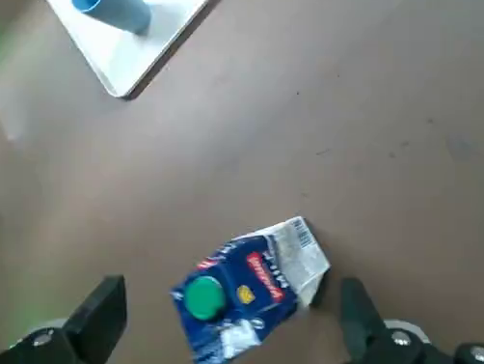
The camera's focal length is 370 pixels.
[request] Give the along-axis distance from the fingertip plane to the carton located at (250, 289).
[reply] 13.8 centimeters
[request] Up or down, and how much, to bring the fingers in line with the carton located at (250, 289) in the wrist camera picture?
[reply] down 7.4 centimeters
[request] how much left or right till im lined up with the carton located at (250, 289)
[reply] right 0.3 centimeters
